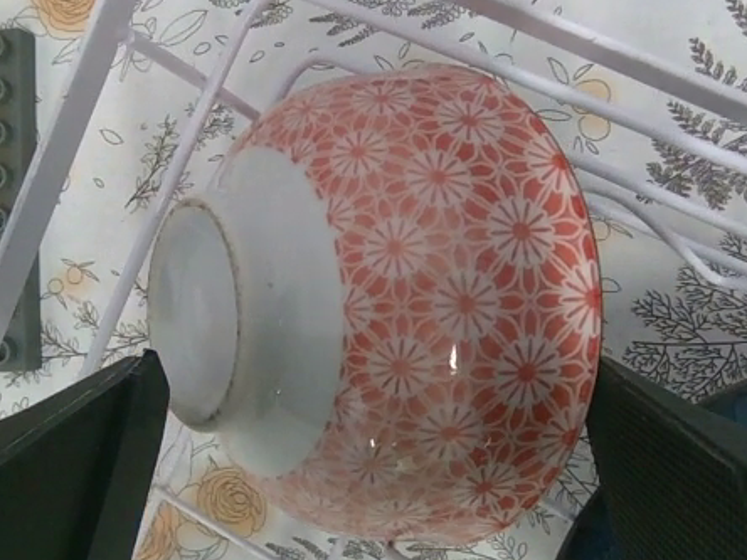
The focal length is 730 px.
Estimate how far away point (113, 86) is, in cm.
26.7
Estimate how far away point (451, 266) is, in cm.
11.5
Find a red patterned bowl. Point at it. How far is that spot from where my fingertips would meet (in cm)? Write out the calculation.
Where the fingertips would meet: at (369, 364), depth ~ 14.9 cm
Red patterned bowl: at (374, 266), depth ~ 11.5 cm
Ahead = object depth - fingertip depth = 11.5 - 14.9 = -3.4 cm
Right of the fingertips ~ 0.1 cm
Down from the fingertips ~ -2.0 cm
Distance = sqrt(ahead**2 + right**2 + down**2) = sqrt((-3.4)**2 + 0.1**2 + (-2.0)**2) = 3.9 cm
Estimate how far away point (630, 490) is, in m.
0.120
